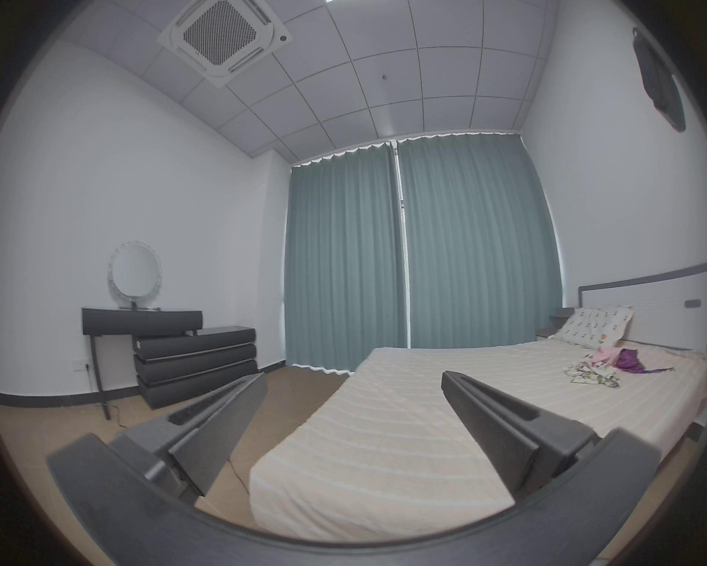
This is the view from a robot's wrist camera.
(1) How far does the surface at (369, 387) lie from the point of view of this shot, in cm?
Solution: 83.9 centimeters from the camera.
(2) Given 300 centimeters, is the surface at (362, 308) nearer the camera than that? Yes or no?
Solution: Yes.
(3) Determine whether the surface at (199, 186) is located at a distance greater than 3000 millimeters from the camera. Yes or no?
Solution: No.
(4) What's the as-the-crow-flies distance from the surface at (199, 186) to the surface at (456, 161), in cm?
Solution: 295.6 centimeters
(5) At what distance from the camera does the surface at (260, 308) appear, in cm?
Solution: Estimated at 202.8 centimeters.
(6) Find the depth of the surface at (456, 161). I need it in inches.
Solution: About 73.7 inches from the camera.
